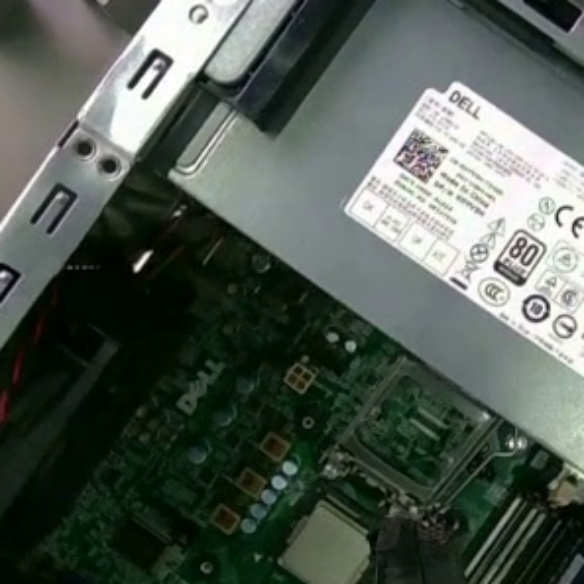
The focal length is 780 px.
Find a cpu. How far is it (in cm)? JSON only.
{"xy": [327, 545], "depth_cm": 32.4}
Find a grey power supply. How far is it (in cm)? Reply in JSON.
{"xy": [527, 234], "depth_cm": 19.1}
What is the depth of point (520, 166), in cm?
19.2
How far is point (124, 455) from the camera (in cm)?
33.1
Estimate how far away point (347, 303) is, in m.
0.19
